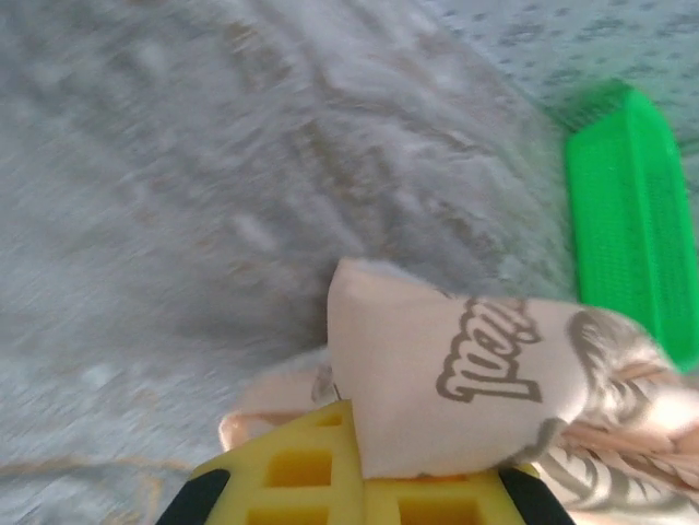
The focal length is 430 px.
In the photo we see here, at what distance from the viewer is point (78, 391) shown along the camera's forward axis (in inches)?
7.67

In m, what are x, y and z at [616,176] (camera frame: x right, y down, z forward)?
(0.334, -0.110, 0.542)

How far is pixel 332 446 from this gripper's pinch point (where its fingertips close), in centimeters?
2.4

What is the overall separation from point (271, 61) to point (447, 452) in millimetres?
288

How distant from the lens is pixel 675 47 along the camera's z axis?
510mm

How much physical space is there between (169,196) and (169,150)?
0.086 ft

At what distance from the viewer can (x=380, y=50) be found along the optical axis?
369 millimetres

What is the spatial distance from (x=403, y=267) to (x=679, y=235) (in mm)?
584

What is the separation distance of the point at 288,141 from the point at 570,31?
0.40 meters

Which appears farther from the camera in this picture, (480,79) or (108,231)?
(480,79)

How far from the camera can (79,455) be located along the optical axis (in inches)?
7.57

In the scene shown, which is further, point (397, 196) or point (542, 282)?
point (542, 282)

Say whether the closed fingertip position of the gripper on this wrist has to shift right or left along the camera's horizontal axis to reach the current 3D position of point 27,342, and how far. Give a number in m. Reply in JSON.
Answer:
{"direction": "left", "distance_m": 0.144}

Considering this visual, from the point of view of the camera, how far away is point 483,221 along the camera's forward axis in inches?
17.62

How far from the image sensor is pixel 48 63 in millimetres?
202

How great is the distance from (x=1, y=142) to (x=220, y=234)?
0.11 metres

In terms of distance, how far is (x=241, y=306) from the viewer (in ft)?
0.83

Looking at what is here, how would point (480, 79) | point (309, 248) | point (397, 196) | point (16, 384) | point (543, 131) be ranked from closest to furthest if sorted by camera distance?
point (16, 384) < point (309, 248) < point (397, 196) < point (480, 79) < point (543, 131)

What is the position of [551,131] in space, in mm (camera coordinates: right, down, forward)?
(276, -184, 598)

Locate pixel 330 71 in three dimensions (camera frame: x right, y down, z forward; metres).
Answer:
(-0.019, -0.146, 0.325)

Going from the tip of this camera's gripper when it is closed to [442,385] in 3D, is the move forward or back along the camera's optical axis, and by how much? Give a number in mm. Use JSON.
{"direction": "back", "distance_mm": 20}

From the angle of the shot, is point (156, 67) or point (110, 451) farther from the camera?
point (156, 67)

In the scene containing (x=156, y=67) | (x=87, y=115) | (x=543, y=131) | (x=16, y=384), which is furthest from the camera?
(x=543, y=131)

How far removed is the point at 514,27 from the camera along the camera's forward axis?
480 millimetres

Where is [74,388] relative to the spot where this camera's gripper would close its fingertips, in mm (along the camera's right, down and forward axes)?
(-129, 22, 101)

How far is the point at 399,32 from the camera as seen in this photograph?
0.39 m

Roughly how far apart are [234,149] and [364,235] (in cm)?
11.6
